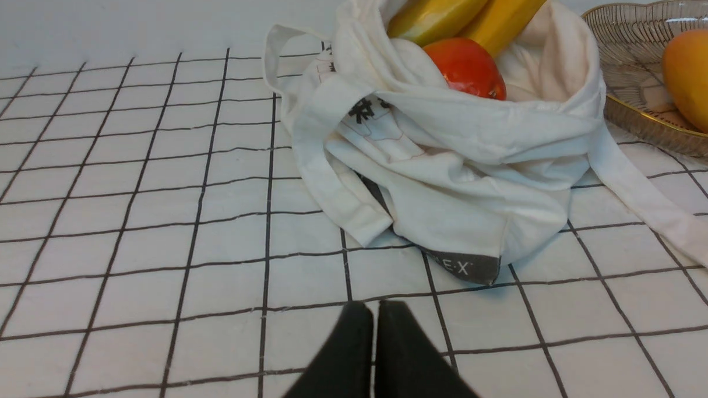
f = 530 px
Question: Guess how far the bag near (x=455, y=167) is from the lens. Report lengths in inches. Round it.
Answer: Roughly 13 in

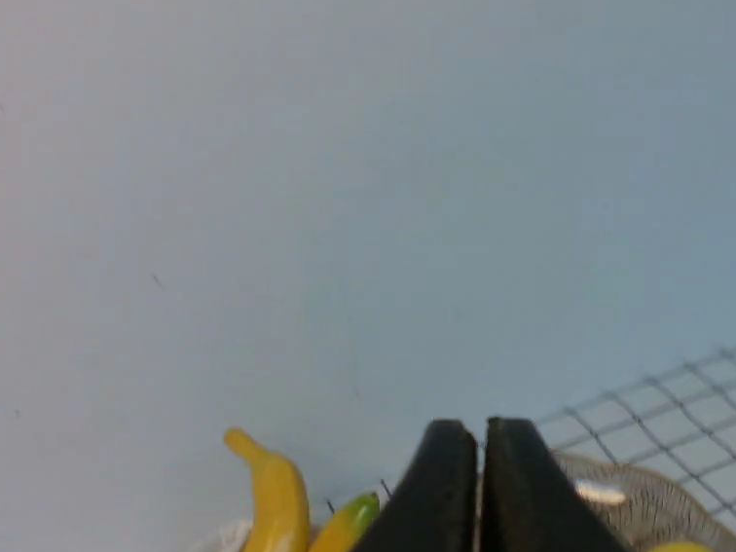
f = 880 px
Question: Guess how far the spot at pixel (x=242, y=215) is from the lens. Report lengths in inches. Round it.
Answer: Roughly 23 in

